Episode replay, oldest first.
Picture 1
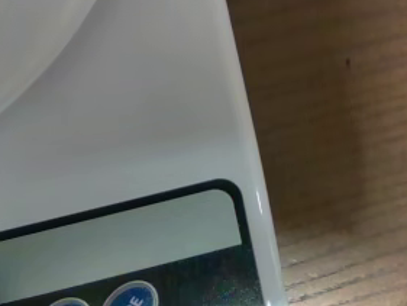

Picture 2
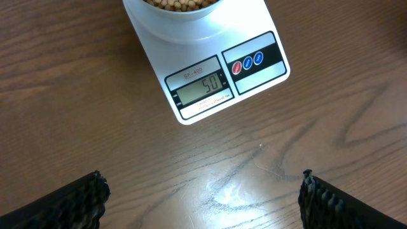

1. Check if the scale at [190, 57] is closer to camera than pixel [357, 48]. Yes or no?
yes
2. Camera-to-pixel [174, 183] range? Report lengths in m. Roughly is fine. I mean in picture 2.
0.26
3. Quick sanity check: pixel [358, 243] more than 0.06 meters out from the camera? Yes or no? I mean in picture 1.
yes
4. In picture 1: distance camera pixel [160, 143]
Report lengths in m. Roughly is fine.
0.09
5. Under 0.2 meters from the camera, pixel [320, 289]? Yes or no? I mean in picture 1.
yes
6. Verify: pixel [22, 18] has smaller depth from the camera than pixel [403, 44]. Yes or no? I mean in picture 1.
yes
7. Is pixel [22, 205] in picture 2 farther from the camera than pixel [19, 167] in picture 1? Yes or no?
yes
